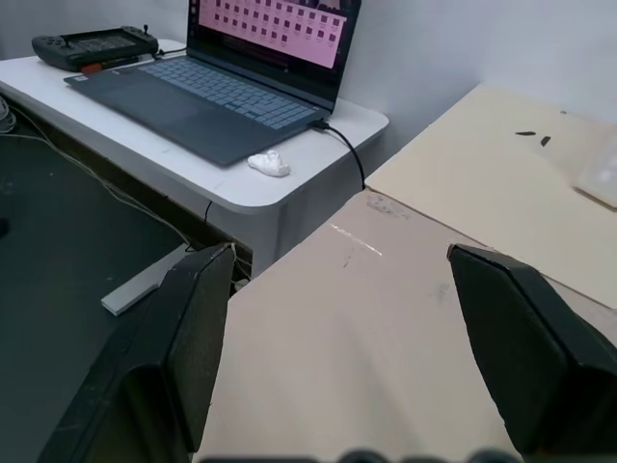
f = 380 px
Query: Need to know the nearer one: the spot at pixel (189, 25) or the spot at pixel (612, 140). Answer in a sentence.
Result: Of the spot at pixel (189, 25) and the spot at pixel (612, 140), the lower depth value goes to the spot at pixel (612, 140).
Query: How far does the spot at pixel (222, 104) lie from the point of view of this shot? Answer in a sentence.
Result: The z-distance from the camera to the spot at pixel (222, 104) is 54.6 cm.
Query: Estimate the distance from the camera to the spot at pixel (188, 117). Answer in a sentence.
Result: Looking through the camera, the spot at pixel (188, 117) is about 50.3 cm away.
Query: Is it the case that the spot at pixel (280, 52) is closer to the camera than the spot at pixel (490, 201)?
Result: no
